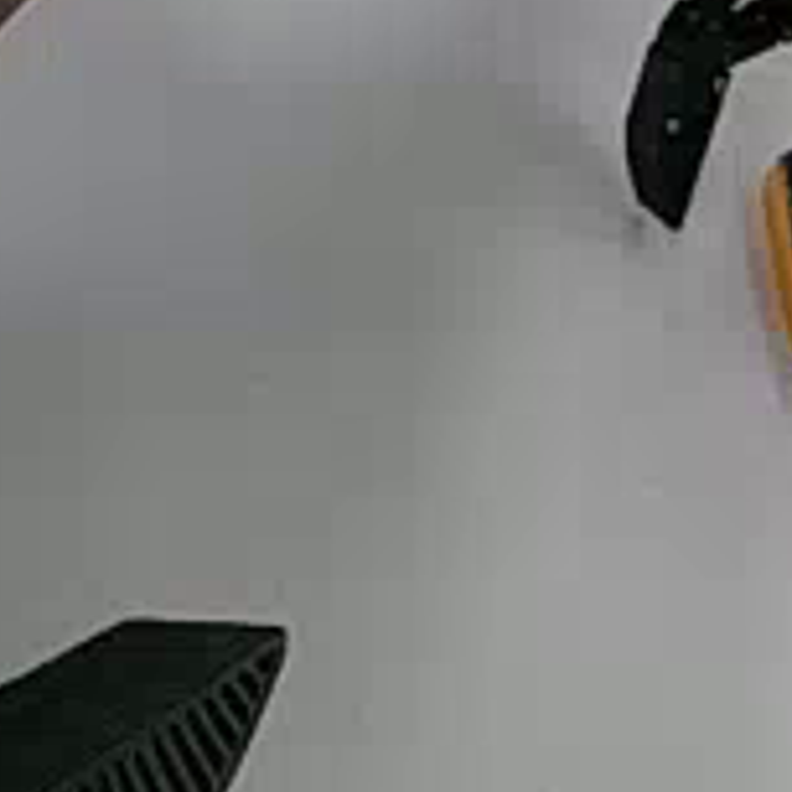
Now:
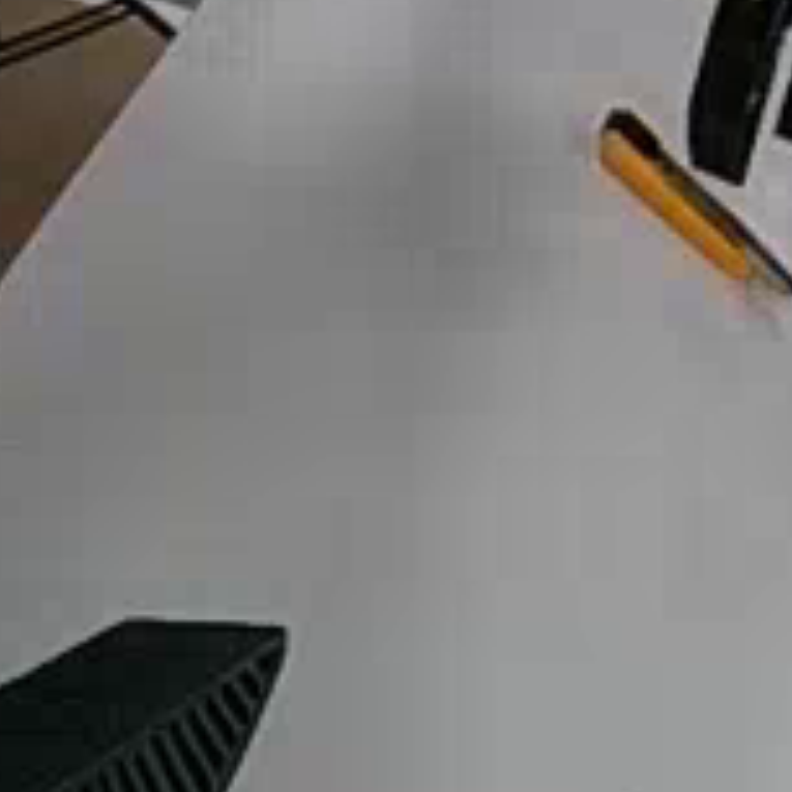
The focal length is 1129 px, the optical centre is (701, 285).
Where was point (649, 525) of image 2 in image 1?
[595, 488]
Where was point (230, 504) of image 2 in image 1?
[108, 445]
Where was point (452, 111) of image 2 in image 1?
[427, 5]
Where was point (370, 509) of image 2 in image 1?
[272, 457]
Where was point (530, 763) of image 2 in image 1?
[423, 762]
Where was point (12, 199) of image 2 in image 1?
hidden
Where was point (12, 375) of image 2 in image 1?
out of view
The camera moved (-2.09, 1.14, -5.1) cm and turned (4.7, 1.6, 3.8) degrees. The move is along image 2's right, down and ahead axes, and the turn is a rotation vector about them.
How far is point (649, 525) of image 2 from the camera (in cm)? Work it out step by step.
In image 1: (595, 488)
Lens distortion: small
Without the rotation = (595, 488) rotated by (-4.7, -1.6, -3.8) degrees = (578, 594)
Disparity in x = 578 − 649 = -71 px
Pixels from centre = 578 − 701 = -123 px
Depth = (focal length × move right − pixels from centre × move ahead) / disparity = (1129 × (-2.09) − (-123) × (-5.1)) / (-71) = (-2359.61 − 627.3) / (-71) = -2986.91 / (-71) = 42.1 cm
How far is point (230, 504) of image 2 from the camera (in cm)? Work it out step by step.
In image 1: (108, 445)
Lens distortion: small
Without the rotation = (108, 445) rotated by (-4.7, -1.6, -3.8) degrees = (72, 586)
Disparity in x = 72 − 230 = -158 px
Pixels from centre = 72 − 701 = -629 px
Depth = (focal length × move right − pixels from centre × move ahead) / disparity = (1129 × (-2.09) − (-629) × (-5.1)) / (-158) = (-2359.61 − 3207.9) / (-158) = -5567.51 / (-158) = 35.2 cm
